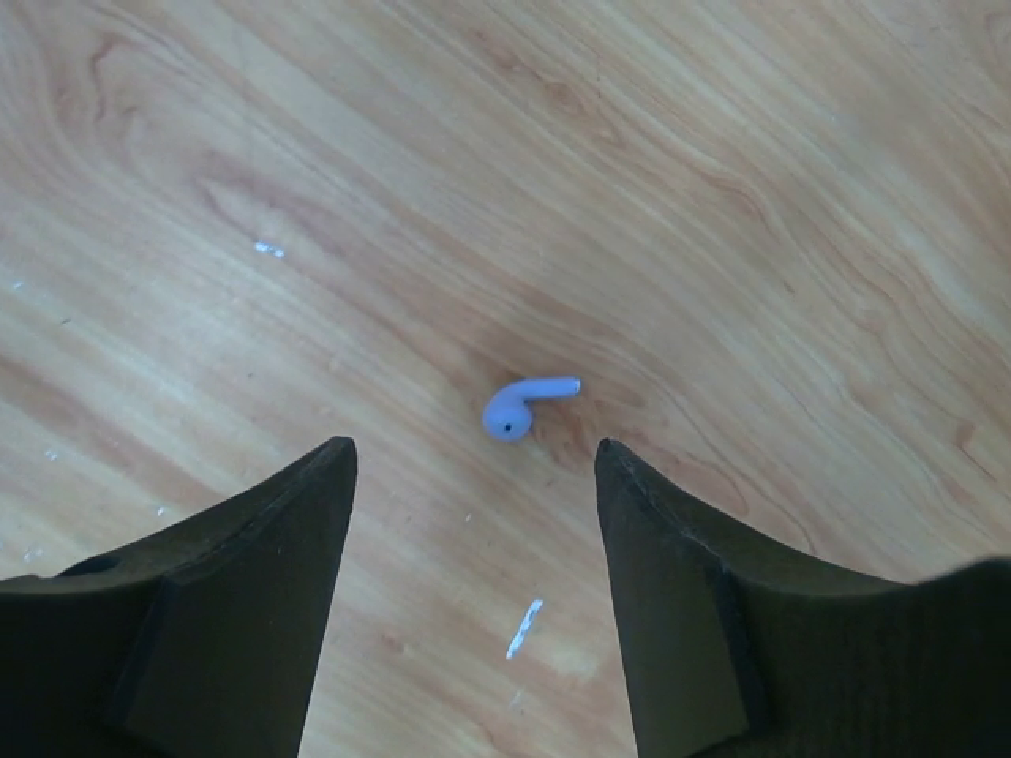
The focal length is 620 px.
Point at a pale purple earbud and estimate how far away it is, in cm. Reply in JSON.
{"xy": [507, 417], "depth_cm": 19.8}
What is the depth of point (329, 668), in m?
0.224
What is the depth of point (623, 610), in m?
0.121
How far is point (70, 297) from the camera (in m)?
0.192
